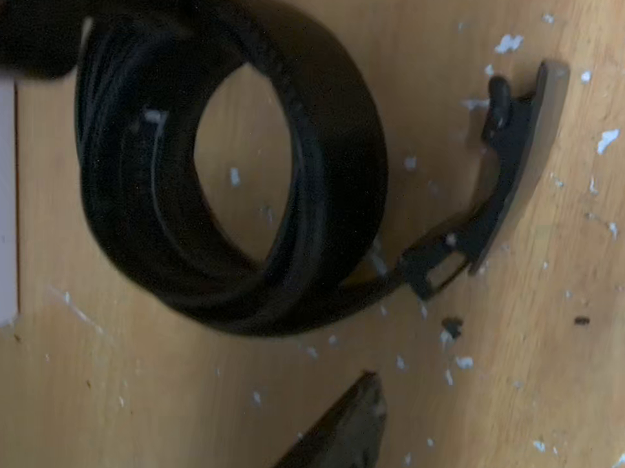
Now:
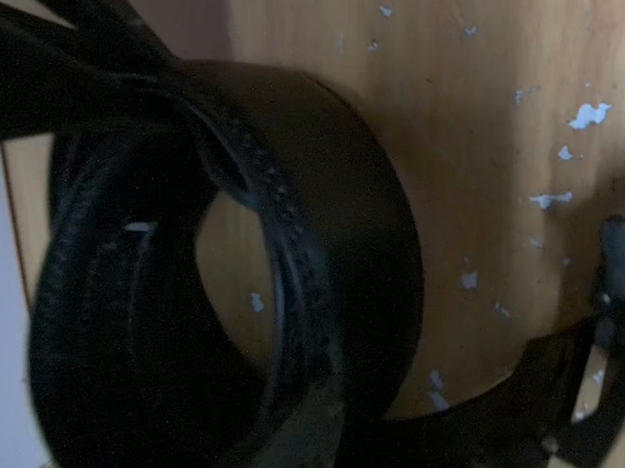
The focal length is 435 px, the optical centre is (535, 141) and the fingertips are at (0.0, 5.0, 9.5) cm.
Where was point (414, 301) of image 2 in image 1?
[381, 188]
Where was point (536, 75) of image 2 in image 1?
[474, 11]
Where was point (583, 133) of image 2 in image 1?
[503, 56]
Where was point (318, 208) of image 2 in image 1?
[313, 100]
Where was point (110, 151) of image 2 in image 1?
[136, 47]
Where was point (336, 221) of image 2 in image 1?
[325, 113]
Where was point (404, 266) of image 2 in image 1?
[374, 159]
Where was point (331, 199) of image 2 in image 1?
[322, 95]
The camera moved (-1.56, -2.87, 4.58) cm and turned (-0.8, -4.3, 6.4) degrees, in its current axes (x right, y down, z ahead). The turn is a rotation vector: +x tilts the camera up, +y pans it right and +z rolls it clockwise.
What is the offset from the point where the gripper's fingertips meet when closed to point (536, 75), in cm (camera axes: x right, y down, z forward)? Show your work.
Match in image 1: (474, 11)
Lens distortion: small, but non-square pixels can throw off triangulation
Depth by eye ≈ 11.4 cm
Right of the camera = (x − centre x) × depth ÷ focal length = (536 − 535) × 11.4 ÷ 435 = 0.0 cm
Down from the camera = (y − centre y) × depth ÷ focal length = (75 − 141) × 11.4 ÷ 435 = -1.7 cm
Offset = (right, down, depth) − fingertips = (0.0, -1.7, 11.4) − (0.0, 5.0, 9.5) = (0.0, -6.7, 1.9) cm
Between the fingers? no
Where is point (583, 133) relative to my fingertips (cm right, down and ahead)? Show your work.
Match in image 1: (503, 56)
Lens distortion: small, but non-square pixels can throw off triangulation
Depth by eye ≈ 11.3 cm
Right of the camera = (x − centre x) × depth ÷ focal length = (583 − 535) × 11.3 ÷ 435 = 1.2 cm
Down from the camera = (y − centre y) × depth ÷ focal length = (133 − 141) × 11.3 ÷ 435 = -0.2 cm
Offset = (right, down, depth) − fingertips = (1.2, -0.2, 11.3) − (0.0, 5.0, 9.5) = (1.2, -5.2, 1.8) cm
Between the fingers? no
